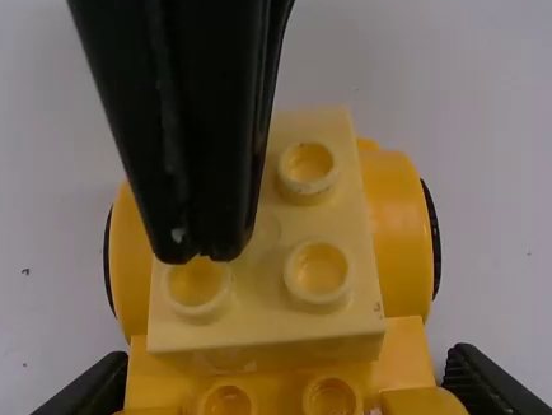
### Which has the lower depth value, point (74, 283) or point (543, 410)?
point (543, 410)

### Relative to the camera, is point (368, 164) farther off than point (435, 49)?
no

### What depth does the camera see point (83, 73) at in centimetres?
14.9

